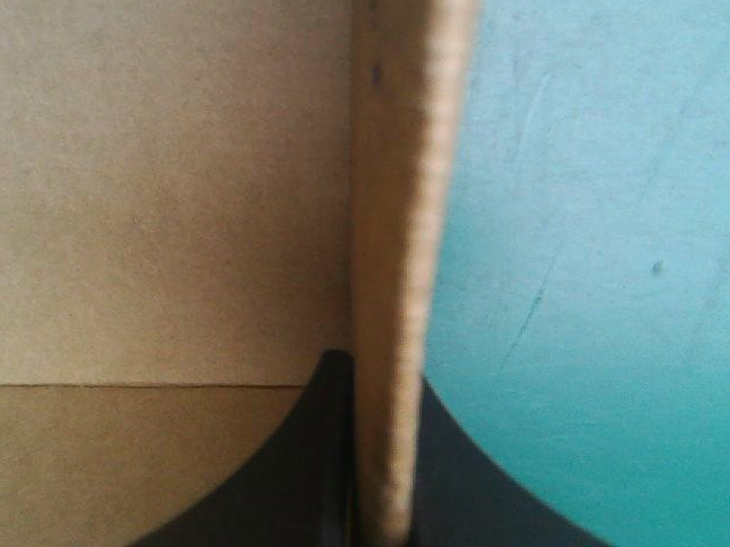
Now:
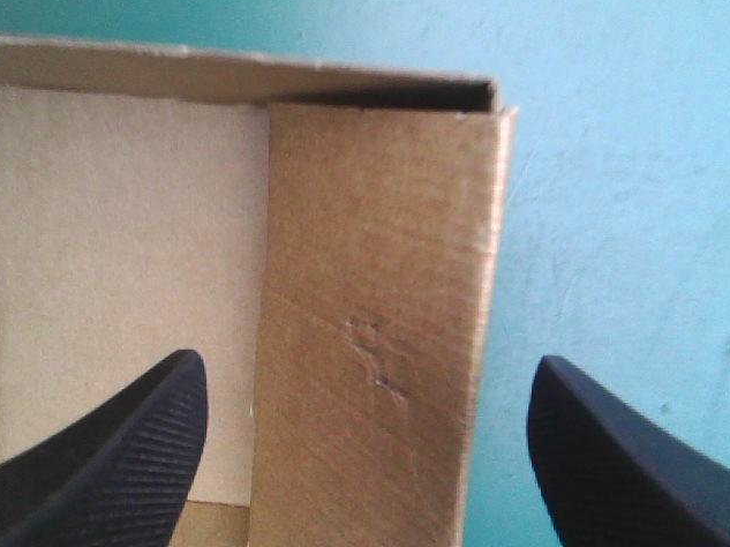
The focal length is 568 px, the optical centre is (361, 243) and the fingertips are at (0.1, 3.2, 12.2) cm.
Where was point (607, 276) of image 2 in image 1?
[593, 75]
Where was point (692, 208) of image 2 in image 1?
out of view
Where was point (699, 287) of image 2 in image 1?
[721, 94]
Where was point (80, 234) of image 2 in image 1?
out of view
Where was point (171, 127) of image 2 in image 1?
out of view
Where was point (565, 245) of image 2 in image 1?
[534, 24]
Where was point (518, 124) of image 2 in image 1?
out of view
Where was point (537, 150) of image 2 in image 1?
out of view
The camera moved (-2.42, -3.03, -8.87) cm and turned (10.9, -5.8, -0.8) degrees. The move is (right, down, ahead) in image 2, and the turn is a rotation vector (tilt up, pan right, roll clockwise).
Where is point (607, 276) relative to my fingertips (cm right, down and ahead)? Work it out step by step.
In image 1: (593, 75)
Lens distortion: small
With the camera's turn undone = (593, 75) rotated by (-10.9, 5.8, 0.8) degrees = (655, 186)
Disparity in y = 186 - 276 = -90 px
Pixels from centre = 186 - 243 = -57 px
Depth = (focal length × move down - pixels from centre × move ahead) / disparity = (568 × (-3.03) - (-57) × (-8.87)) / (-90) = (-1721.04 - 505.59) / (-90) = -2226.63 / (-90) = 24.7 cm
Right of the camera = (x - centre x) × depth / focal length = (607 - 361) × 24.7 / 568 = 10.7 cm
Down from the camera = (y - centre y) × depth / focal length = (276 - 243) × 24.7 / 568 = 1.4 cm
From the fingertips = (right, down, depth) - fingertips = (10.7, 1.4, 24.7) - (0.1, 3.2, 12.2) = (10.6, -1.8, 12.5) cm
Between the fingers? no
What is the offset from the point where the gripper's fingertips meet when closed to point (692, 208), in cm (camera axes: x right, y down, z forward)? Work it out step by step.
In image 1: out of view, so can't triangulate
Estimated depth ≈ 24.6 cm
Right of the camera ≈ 14.1 cm
Down from the camera ≈ -1.5 cm
From the fingertips = (right, down, depth) - fingertips = (14.1, -1.5, 24.6) - (0.1, 3.2, 12.2) = (14.0, -4.7, 12.4) cm
Between the fingers? no
